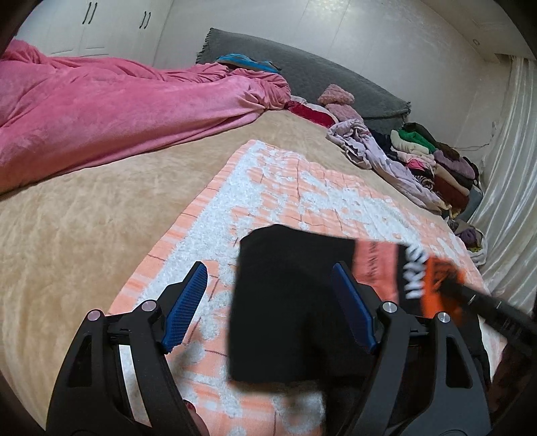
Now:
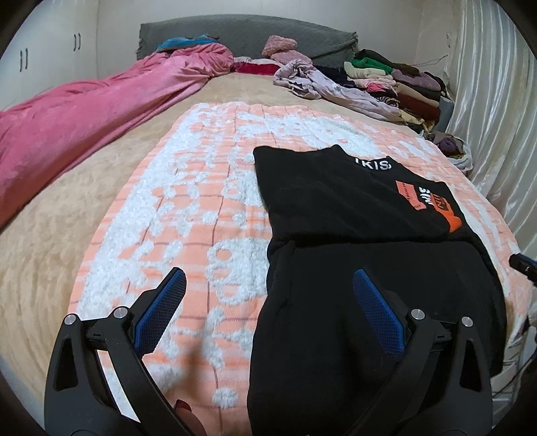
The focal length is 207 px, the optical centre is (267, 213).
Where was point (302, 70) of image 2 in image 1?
[358, 132]
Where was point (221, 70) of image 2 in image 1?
[276, 104]
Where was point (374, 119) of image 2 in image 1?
[416, 205]
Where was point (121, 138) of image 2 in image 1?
[164, 151]
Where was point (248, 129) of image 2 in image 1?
[312, 199]
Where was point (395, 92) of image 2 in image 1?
[433, 173]
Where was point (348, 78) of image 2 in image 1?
[392, 148]
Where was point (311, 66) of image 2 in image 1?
[367, 131]
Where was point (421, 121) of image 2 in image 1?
[449, 207]
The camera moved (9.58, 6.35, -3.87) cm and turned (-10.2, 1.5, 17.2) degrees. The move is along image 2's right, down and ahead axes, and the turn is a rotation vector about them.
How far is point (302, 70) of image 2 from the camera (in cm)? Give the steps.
In image 1: (358, 132)
Lens distortion: too large to triangulate
Estimated depth ≈ 93.0 cm
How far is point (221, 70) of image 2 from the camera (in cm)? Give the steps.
In image 1: (276, 104)
Lens distortion: too large to triangulate
Estimated depth ≈ 114.9 cm
